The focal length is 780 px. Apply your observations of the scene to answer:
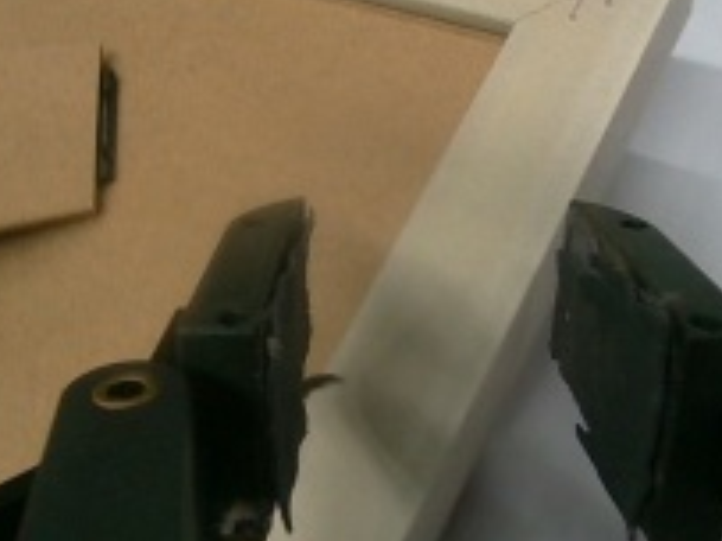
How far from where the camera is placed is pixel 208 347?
0.07 metres

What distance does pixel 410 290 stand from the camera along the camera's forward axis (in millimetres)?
115

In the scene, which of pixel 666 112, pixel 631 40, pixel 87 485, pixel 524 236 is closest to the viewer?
pixel 87 485

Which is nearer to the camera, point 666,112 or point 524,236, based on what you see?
point 524,236

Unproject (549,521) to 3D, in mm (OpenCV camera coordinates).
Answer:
(32, 43, 135)

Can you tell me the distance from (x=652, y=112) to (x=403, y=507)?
0.12 meters

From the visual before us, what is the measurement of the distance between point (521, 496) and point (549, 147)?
62 millimetres

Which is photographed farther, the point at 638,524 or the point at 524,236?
the point at 524,236

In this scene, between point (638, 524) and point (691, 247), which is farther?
point (691, 247)

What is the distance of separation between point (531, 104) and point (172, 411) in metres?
0.09

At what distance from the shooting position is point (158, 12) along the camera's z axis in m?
0.18

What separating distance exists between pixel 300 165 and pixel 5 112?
0.07m

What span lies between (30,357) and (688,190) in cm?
13.4

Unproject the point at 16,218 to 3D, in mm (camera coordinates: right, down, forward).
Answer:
(-69, -10, 153)

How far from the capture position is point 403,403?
104 millimetres

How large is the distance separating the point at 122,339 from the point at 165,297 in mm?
10

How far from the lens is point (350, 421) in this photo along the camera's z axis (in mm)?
107

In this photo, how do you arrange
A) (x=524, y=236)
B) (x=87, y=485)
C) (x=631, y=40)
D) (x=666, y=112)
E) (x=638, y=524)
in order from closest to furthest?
(x=87, y=485) → (x=638, y=524) → (x=524, y=236) → (x=631, y=40) → (x=666, y=112)

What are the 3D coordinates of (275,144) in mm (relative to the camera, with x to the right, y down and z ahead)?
(-17, -25, 154)

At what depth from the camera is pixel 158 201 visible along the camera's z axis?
154 millimetres

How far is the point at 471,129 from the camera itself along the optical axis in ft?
0.43

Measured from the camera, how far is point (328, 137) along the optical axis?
15.1 centimetres

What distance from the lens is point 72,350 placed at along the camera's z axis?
0.462ft
